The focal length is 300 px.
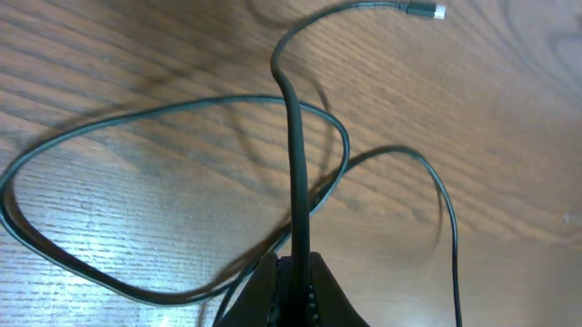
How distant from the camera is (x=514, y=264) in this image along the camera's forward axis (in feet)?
1.27

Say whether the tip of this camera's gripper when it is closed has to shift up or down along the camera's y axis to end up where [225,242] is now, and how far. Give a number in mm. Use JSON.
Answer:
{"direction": "down", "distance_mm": 22}

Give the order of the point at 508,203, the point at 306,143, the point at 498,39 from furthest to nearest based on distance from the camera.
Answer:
the point at 508,203
the point at 498,39
the point at 306,143

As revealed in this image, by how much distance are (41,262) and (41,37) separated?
0.402 ft

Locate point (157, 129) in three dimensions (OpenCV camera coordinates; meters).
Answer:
(-0.084, -0.021, 0.182)

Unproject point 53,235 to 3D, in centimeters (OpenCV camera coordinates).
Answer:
(-13.6, 4.1, 16.6)

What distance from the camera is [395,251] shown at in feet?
0.94

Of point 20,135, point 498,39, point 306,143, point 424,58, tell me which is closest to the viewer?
point 20,135

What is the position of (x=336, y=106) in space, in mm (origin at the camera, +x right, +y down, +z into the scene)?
(34, -46, 236)

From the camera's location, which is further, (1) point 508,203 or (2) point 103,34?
(1) point 508,203

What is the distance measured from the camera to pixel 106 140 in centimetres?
17.1

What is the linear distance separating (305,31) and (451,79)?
166 mm

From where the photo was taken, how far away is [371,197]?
10.40 inches

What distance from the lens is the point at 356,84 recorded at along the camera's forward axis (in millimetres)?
242

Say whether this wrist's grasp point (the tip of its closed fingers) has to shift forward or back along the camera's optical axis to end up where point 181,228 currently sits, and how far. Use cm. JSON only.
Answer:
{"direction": "forward", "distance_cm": 10.1}

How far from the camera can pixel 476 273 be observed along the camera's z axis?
1.152ft

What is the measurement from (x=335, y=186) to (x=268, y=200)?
0.186ft

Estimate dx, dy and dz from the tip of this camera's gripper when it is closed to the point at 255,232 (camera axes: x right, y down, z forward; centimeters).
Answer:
(-2.7, 1.8, 12.4)

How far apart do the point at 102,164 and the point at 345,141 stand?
0.559 feet

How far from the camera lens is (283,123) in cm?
21.8

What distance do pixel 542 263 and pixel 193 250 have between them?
487 millimetres

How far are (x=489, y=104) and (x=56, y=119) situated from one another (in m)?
0.38

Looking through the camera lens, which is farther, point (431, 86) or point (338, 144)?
point (431, 86)

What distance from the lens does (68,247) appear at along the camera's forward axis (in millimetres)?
169

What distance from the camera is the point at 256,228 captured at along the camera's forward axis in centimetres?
22.0

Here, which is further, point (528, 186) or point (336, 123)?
point (528, 186)

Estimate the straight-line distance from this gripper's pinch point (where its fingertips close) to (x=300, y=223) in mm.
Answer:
17
